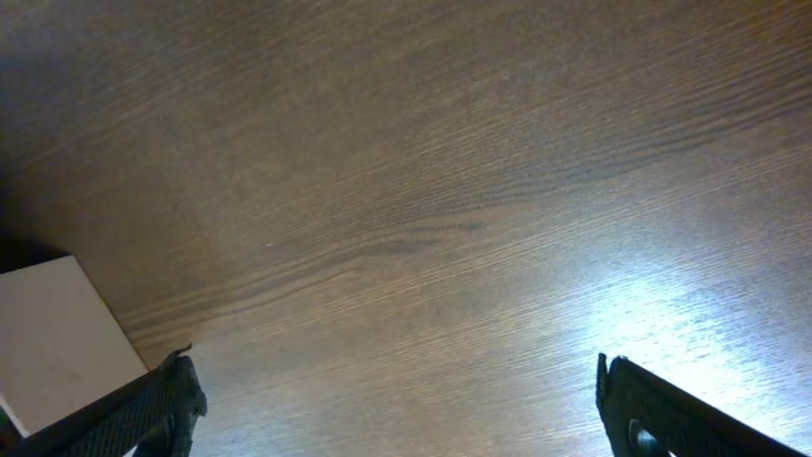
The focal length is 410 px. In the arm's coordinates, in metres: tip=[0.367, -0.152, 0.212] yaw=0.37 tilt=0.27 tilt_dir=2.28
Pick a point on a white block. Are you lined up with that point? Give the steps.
White block: pixel (52, 343)
Where the gripper would land: (431, 223)
Offset right in the picture ~ -0.277 m
Offset up in the picture ~ -0.087 m
Picture right, in the arm's axes = (cos(yaw), sin(yaw)) = (cos(0.37), sin(0.37)) = (0.932, 0.362)
Picture up, in the arm's axes = (-sin(yaw), cos(yaw)) = (-0.362, 0.932)
Move = offset right * picture right + offset up * picture up = -0.277 * (0.932, 0.362) + (-0.087) * (-0.362, 0.932) = (-0.227, -0.181) m
Target = tip + move = (0.367, -0.152) + (-0.227, -0.181) = (0.140, -0.333) m
Distance to move = sqrt((-0.227)**2 + (-0.181)**2) = 0.290 m
Lined up (within 0.02 m)? 0.290 >= 0.02, so no
